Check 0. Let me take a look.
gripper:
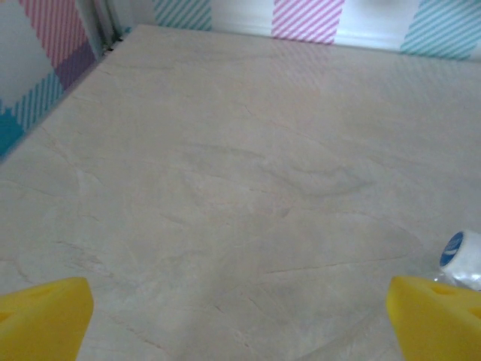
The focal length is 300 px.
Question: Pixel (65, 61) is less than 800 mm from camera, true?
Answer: Yep.

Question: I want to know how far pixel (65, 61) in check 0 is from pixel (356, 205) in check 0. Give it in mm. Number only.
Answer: 418

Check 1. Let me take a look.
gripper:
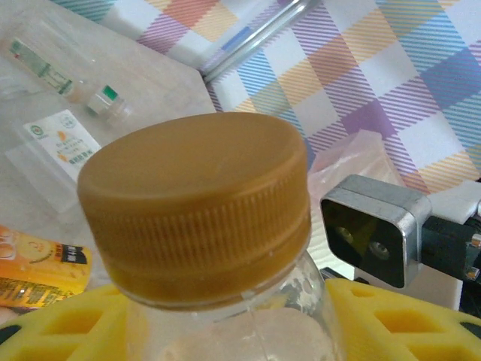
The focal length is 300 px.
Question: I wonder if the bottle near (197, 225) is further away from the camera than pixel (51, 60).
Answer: Nope.

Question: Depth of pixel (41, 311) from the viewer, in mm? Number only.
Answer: 68

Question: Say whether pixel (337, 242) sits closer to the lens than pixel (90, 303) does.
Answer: Nope.

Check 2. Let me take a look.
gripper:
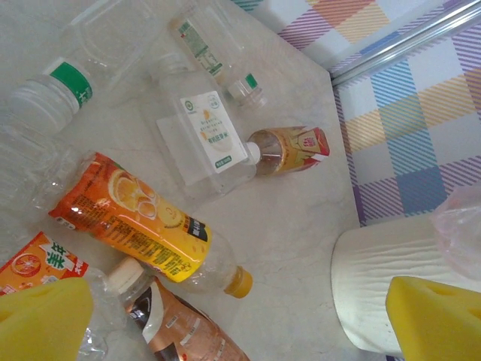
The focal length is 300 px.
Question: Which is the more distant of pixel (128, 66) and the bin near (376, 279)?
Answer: bin near (376, 279)

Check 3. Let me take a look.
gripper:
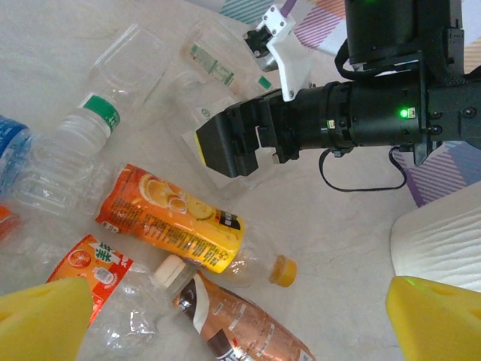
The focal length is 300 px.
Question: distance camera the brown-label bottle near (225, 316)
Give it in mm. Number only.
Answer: 250

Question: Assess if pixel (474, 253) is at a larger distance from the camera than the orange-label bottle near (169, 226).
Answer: Yep.

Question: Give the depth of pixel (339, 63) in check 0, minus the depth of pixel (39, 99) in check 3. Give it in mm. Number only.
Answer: 77

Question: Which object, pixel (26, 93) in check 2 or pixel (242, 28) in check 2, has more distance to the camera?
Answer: pixel (242, 28) in check 2

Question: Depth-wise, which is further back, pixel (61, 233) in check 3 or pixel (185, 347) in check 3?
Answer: pixel (185, 347) in check 3

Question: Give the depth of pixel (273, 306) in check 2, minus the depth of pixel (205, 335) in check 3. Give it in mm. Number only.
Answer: 142

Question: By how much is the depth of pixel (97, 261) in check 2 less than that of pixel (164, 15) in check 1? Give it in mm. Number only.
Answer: 335

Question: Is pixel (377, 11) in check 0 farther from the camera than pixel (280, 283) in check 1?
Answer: Yep.

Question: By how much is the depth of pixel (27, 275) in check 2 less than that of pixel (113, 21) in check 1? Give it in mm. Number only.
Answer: 377

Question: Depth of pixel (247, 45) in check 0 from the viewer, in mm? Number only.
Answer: 401

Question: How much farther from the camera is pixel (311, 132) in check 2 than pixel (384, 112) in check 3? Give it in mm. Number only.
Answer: 242

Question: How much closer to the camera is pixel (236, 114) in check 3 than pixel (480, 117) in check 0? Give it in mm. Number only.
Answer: 64

